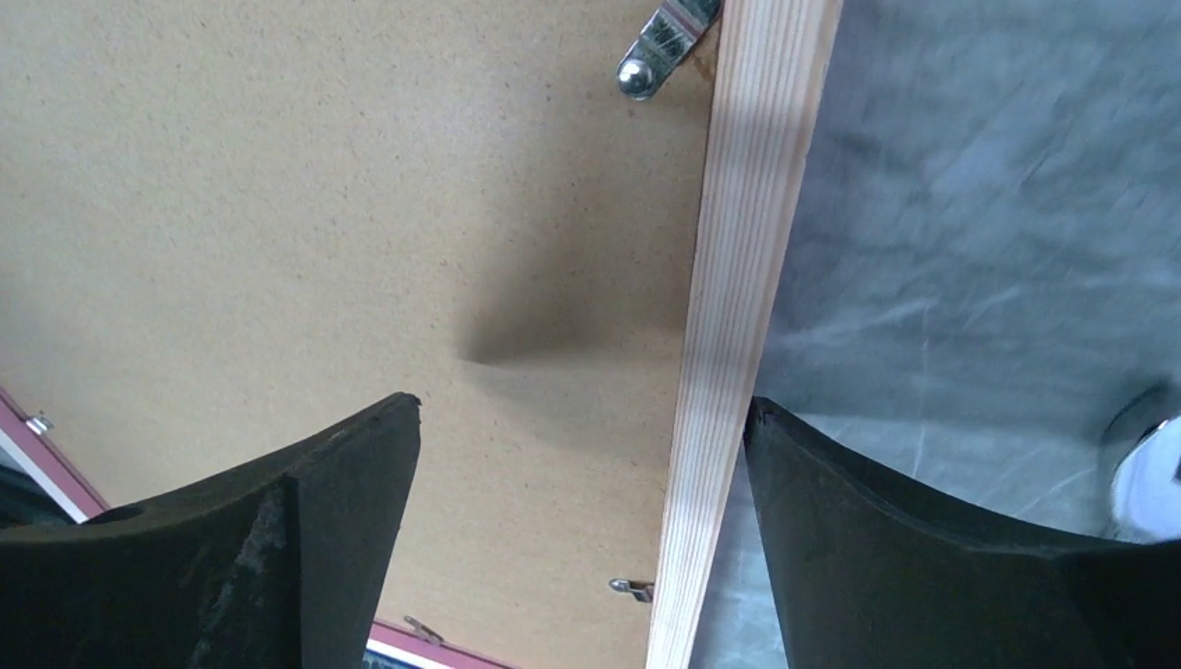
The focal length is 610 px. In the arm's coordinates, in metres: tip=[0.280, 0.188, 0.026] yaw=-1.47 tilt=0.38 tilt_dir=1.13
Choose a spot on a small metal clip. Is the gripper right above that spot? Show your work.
Small metal clip: pixel (637, 588)
Spot straight below the gripper: (598, 368)
Offset right in the picture ≈ 0.013 m
Offset up in the picture ≈ -0.107 m
Picture right, in the arm's axes = (cos(yaw), sin(yaw)) = (cos(-1.47), sin(-1.47)) = (0.101, -0.995)
Picture up, in the arm's axes = (-sin(yaw), cos(yaw)) = (0.995, 0.101)
Move = offset right × picture right + offset up × picture up = 0.013 × (0.101, -0.995) + (-0.107) × (0.995, 0.101) = (-0.105, -0.024) m
Target = tip + move = (0.280, 0.188) + (-0.105, -0.024) = (0.175, 0.164) m
Distance to move = √((-0.105)² + (-0.024)²) = 0.108 m
Lined up (within 0.02 m)? 0.108 ≥ 0.02, so no
